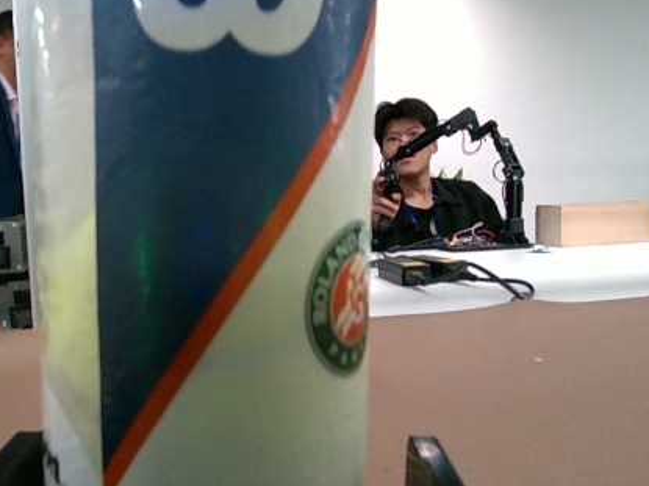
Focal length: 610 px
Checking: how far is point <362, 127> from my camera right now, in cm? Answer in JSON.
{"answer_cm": 11.7}
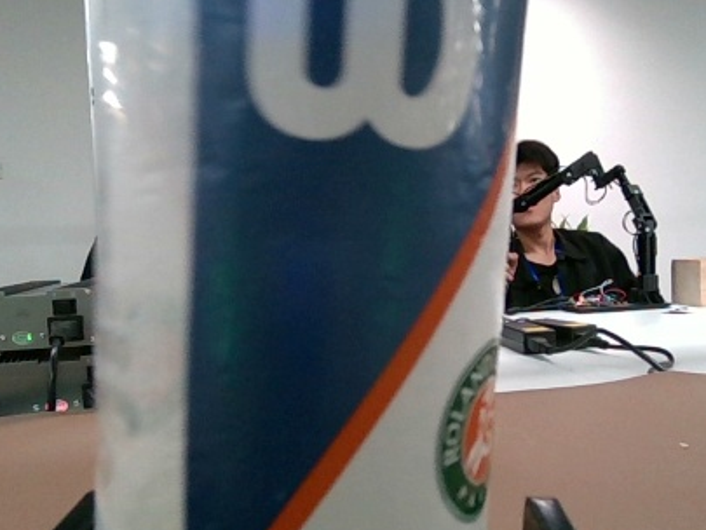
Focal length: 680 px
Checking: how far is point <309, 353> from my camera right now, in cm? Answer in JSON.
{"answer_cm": 9.3}
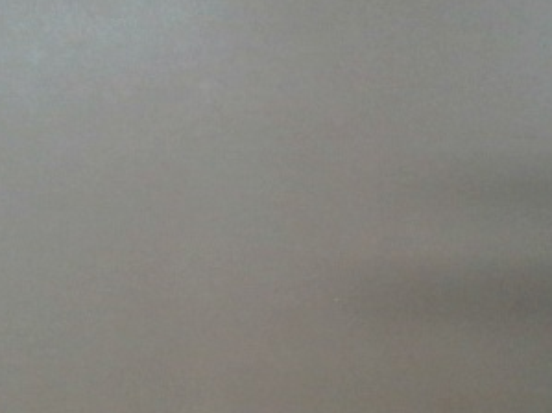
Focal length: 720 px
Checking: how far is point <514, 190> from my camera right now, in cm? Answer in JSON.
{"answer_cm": 60.0}
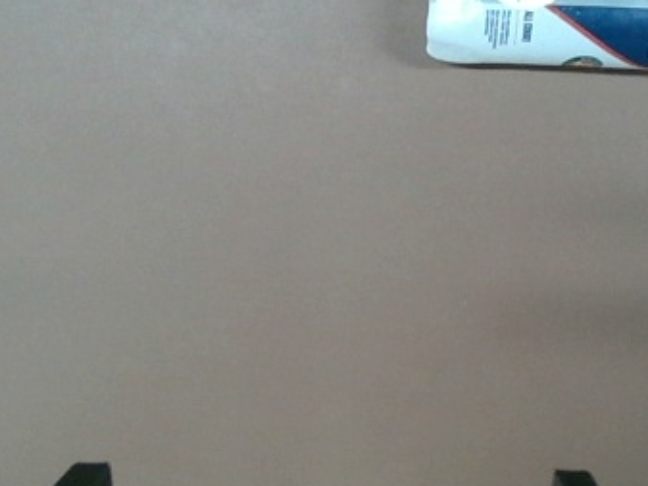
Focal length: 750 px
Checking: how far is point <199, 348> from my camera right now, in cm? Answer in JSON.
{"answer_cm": 68.9}
